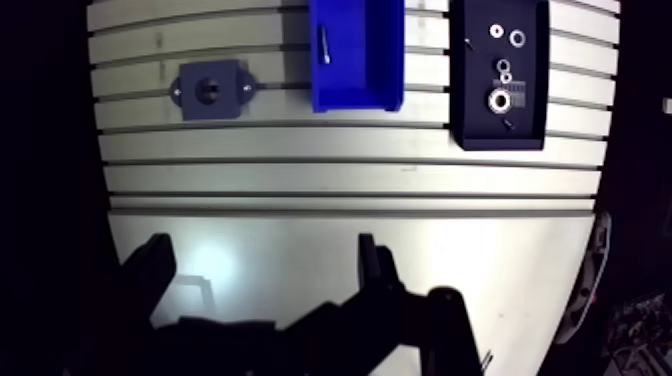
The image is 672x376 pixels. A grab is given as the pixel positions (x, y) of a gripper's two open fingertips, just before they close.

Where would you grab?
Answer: [[210, 55], [212, 122]]

